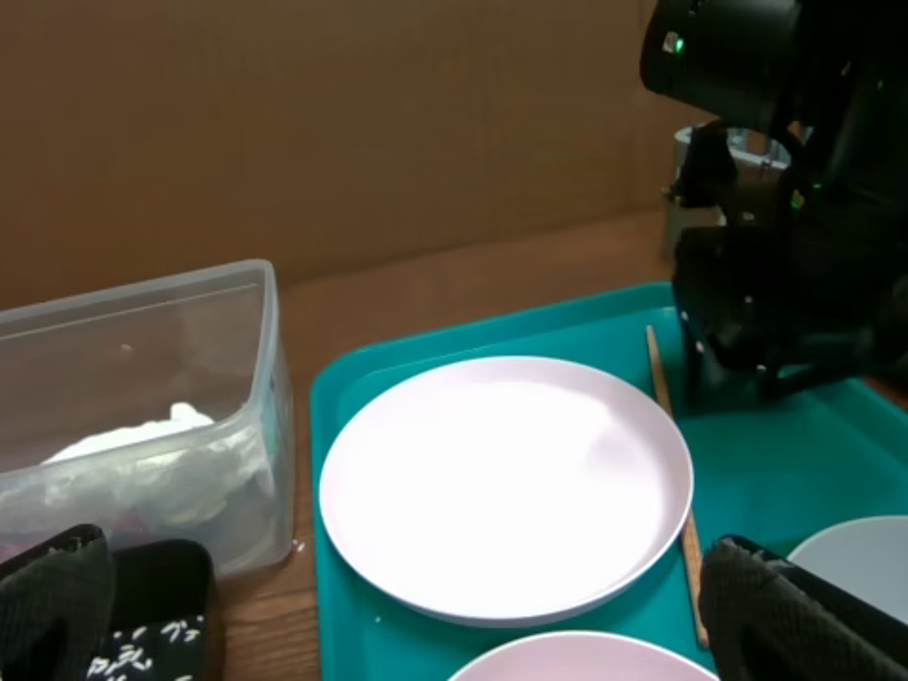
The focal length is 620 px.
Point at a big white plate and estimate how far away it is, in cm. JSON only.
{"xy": [507, 475], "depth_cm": 33.1}
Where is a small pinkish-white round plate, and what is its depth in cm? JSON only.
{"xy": [553, 653], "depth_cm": 20.1}
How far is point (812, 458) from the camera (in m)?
0.310
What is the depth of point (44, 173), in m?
0.546
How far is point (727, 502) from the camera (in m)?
0.296
